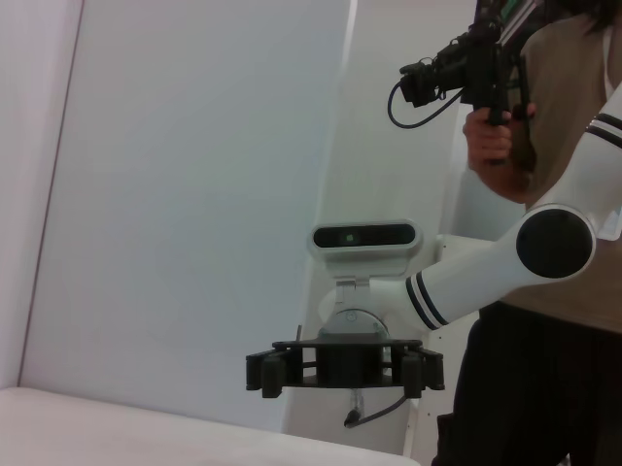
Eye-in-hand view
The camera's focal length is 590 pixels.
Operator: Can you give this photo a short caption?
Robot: White robot arm beside a standing person
Operator: From where this photo was taken, how far away is the person @ [554, 146]?
Robot: 972 millimetres
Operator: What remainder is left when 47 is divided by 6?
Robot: Dividing 47 by 6 leaves a remainder of 5.
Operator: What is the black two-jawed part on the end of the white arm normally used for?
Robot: Gripping and picking up objects
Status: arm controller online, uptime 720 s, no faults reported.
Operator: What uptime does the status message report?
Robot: 720 s
Operator: Estimate the camera's range to point [487, 222].
Robot: 3088 millimetres
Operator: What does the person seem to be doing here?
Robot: Holding up a black handheld device
